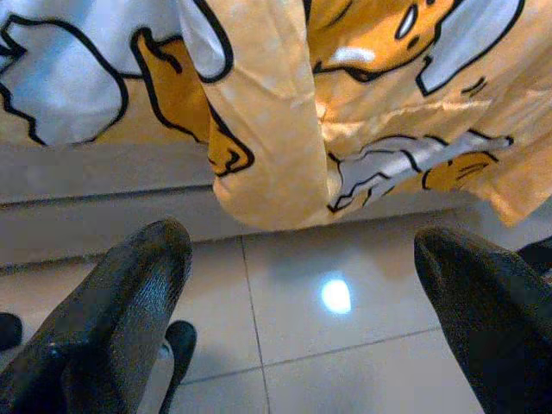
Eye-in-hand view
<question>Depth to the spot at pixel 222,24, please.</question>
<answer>The spot at pixel 222,24 is at a depth of 21.1 cm.</answer>
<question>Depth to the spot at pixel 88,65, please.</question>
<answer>The spot at pixel 88,65 is at a depth of 25.0 cm.</answer>
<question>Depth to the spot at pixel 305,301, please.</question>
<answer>The spot at pixel 305,301 is at a depth of 72.3 cm.</answer>
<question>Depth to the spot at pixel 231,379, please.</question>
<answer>The spot at pixel 231,379 is at a depth of 64.5 cm.</answer>
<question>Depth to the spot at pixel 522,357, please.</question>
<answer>The spot at pixel 522,357 is at a depth of 6.3 cm.</answer>
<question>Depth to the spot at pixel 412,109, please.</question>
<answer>The spot at pixel 412,109 is at a depth of 35.7 cm.</answer>
